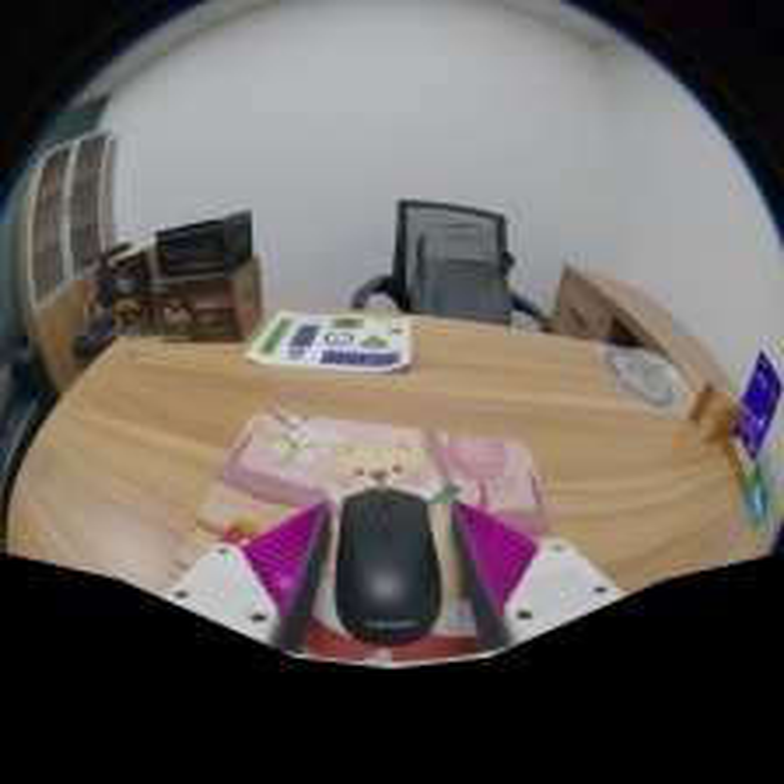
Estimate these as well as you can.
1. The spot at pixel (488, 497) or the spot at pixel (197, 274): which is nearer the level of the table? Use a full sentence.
The one that's lower is the spot at pixel (488, 497).
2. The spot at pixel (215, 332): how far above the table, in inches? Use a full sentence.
Measured up from the table, the spot at pixel (215, 332) is at 0.7 inches.
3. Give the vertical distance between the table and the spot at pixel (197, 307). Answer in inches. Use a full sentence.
The spot at pixel (197, 307) is 2.1 inches above the table.
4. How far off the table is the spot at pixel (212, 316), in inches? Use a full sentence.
The spot at pixel (212, 316) is 1.6 inches above the table.
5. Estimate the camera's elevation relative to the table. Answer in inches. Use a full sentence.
The camera is 7.7 inches above the table.
